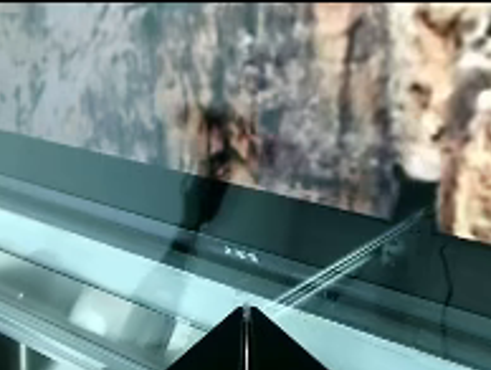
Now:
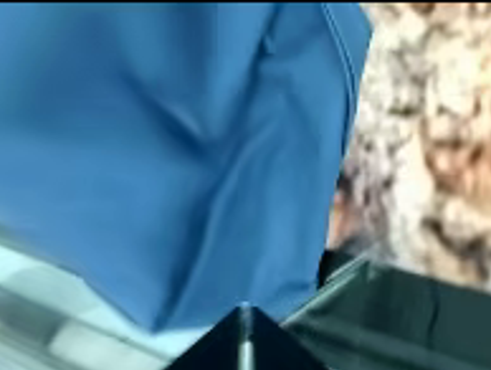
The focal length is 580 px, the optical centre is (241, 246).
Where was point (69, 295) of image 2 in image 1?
[91, 263]
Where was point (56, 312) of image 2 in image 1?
[79, 281]
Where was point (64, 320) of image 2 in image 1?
[86, 289]
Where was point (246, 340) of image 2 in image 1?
moved
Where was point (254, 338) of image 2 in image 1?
on the gripper
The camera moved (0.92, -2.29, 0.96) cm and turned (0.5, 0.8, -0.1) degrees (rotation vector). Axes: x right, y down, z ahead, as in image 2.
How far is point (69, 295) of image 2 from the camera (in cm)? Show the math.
In image 1: (91, 263)
Lens distortion: small
Corrected for the turn = (91, 263) rotated by (-0.5, -0.8, 0.1) degrees = (82, 268)
Parallax in y = 268 - 295 = -27 px
Pixels from centre = 268 - 246 = 22 px
Depth = (focal length * move down - pixels from centre * move ahead) / parallax = (580 * (-2.29) - 22 * 0.96) / (-27) = (-1328.2 - 21.12) / (-27) = -1349.32 / (-27) = 50.0 cm
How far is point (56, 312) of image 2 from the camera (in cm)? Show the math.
In image 1: (79, 281)
Lens distortion: small
Corrected for the turn = (79, 281) rotated by (-0.5, -0.8, 0.1) degrees = (70, 286)
Parallax in y = 286 - 312 = -26 px
Pixels from centre = 286 - 246 = 40 px
Depth = (focal length * move down - pixels from centre * move ahead) / parallax = (580 * (-2.29) - 40 * 0.96) / (-26) = (-1328.2 - 38.4) / (-26) = -1366.6 / (-26) = 52.6 cm
